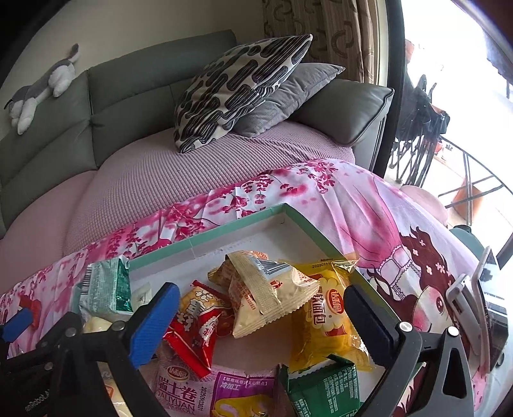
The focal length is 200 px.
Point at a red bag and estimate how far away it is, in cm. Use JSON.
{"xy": [195, 324], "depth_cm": 12.0}
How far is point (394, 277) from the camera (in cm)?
17.8
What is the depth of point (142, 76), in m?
0.56
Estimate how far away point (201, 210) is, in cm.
27.7
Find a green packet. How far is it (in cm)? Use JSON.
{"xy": [324, 387], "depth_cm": 7.6}
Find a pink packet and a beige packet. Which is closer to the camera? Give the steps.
Pink packet: pixel (199, 387), depth ≈ 9.3 cm
Beige packet: pixel (269, 294), depth ≈ 12.0 cm
Depths: 9.3 < 12.0
Answer: pink packet
